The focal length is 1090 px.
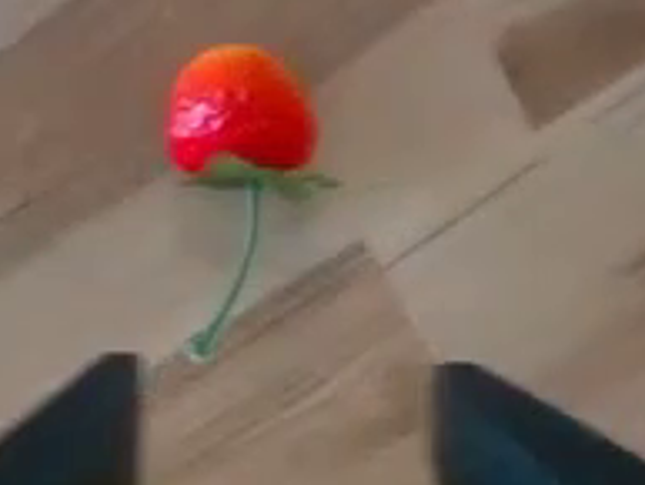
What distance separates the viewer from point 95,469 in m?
0.077

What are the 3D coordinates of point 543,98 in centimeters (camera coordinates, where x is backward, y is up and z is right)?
(-21.8, 2.8, 4.2)

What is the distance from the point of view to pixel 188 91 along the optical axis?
0.193 meters

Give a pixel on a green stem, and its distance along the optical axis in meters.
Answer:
[248, 232], 0.210 meters

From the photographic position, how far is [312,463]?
22.7cm

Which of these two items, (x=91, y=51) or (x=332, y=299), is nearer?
(x=91, y=51)

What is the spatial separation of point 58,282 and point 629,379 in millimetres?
123

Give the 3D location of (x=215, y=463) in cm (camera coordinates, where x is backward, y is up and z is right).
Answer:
(-22.1, -4.5, -2.2)

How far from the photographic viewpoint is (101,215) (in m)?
0.202

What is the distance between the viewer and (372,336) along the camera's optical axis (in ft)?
0.731

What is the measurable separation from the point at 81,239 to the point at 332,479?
0.244 feet

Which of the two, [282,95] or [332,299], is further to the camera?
[332,299]

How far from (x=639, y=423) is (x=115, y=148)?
0.422 feet

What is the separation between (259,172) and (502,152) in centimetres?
5.1

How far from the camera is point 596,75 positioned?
0.721ft

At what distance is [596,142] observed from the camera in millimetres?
224

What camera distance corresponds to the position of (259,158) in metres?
0.194
